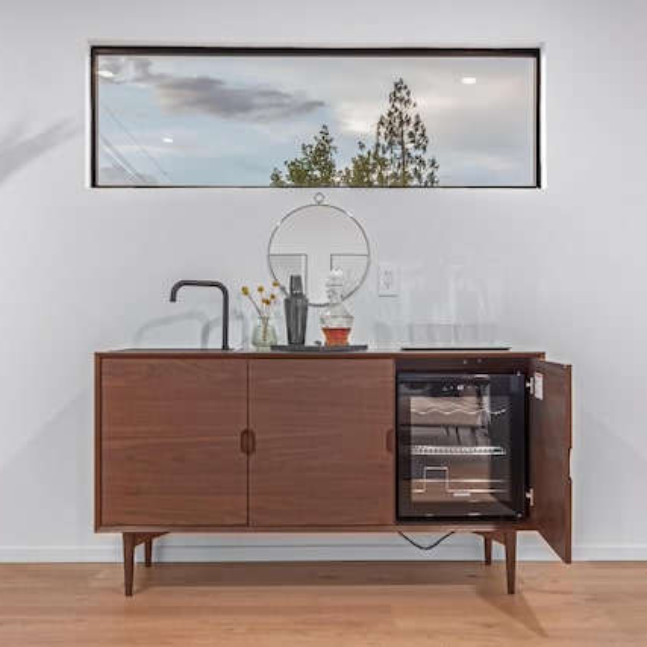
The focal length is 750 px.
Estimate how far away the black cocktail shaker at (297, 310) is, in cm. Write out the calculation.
Endpoints: (296, 274), (296, 346)
True size ~ 24.7 cm
Apparent size = 346 - 274 = 72 px
Depth = focal length * true size / apparent size = 750 * 24.7 / 72 = 257.3 cm
